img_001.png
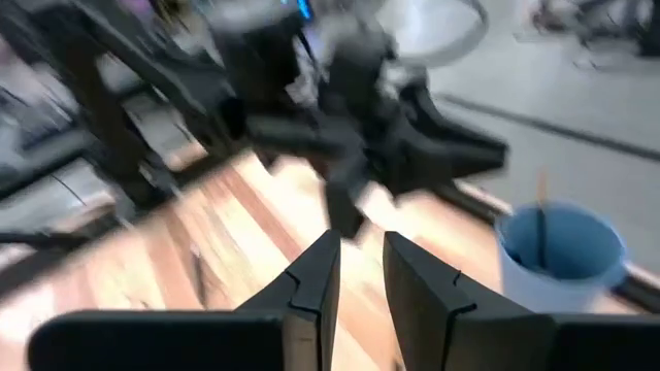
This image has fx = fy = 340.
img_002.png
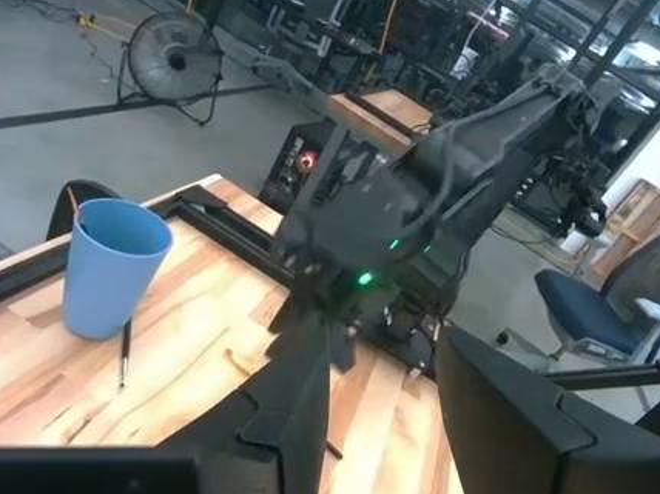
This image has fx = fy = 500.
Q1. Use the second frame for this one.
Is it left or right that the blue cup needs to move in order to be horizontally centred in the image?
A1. right

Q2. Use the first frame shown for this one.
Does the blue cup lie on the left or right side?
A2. right

